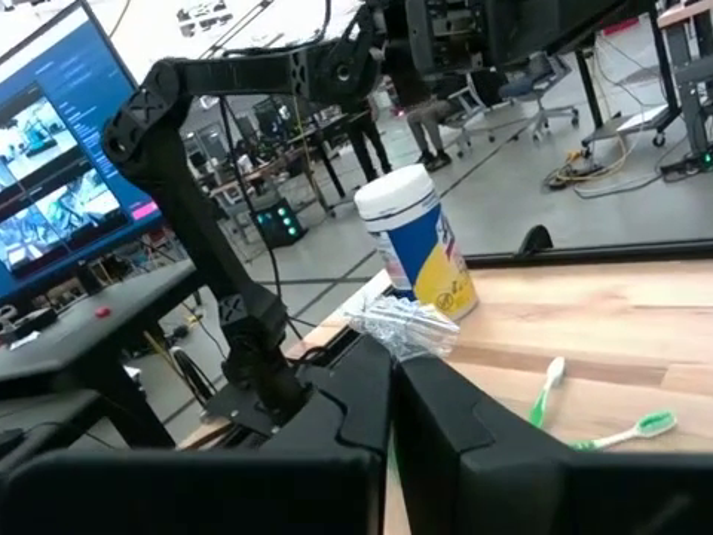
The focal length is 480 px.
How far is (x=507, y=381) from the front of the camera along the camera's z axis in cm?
52.9

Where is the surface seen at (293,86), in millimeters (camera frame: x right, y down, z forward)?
(-59, -169, 448)

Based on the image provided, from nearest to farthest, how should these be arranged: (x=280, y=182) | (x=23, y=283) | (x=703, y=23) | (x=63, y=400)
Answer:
1. (x=63, y=400)
2. (x=23, y=283)
3. (x=703, y=23)
4. (x=280, y=182)

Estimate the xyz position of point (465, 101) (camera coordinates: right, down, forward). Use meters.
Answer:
(1.342, -2.043, 5.969)

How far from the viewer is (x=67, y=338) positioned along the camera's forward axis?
0.996m

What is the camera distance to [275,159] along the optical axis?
5.665m

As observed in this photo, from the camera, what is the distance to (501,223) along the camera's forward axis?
3391 mm

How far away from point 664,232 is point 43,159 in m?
2.597

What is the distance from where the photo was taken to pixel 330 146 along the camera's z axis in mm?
5691

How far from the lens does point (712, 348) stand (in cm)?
44.8

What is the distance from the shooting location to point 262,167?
5655mm

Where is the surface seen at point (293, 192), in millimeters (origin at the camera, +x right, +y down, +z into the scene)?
(-816, -965, 6179)

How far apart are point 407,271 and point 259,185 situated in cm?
543.5

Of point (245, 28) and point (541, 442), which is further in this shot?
point (245, 28)

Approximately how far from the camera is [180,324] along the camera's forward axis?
4402mm

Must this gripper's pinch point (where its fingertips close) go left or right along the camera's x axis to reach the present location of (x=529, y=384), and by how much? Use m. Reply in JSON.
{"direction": "right", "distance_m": 0.174}

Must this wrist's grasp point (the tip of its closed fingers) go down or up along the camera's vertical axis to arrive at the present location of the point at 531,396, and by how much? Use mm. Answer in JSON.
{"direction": "down", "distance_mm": 112}

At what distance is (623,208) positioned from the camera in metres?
2.816

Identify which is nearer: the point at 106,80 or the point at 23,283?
the point at 106,80

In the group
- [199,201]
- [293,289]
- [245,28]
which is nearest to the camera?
[199,201]

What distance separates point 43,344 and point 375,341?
119.8 centimetres

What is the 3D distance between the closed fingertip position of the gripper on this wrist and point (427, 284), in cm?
55.9

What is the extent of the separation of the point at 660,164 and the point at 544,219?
2.657ft

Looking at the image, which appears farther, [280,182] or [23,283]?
[280,182]

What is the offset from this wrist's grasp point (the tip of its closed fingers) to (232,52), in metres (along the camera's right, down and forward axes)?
(-0.130, -0.230, 0.360)

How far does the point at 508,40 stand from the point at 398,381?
0.314m

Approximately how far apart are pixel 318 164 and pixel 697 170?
3.966 meters
